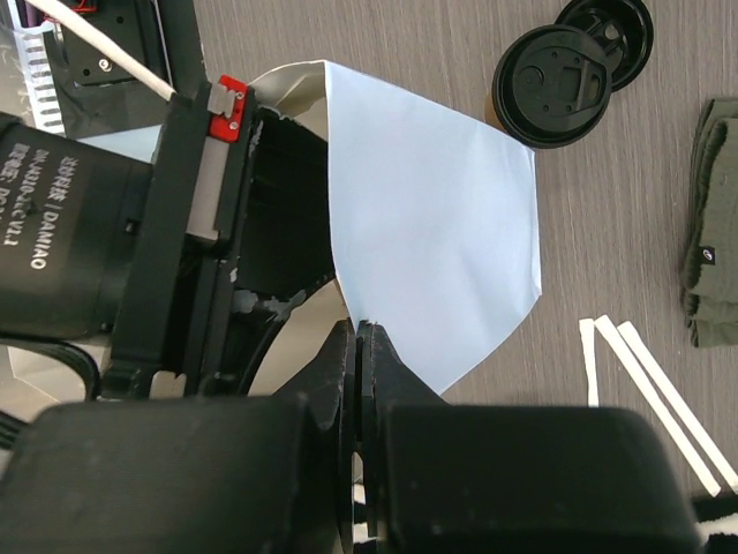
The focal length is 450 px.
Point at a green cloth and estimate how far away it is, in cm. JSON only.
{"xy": [710, 262], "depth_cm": 40.5}
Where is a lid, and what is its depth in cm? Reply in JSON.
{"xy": [551, 83], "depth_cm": 32.9}
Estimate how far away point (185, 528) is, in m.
0.029
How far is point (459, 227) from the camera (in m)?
0.206
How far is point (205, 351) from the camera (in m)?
0.119
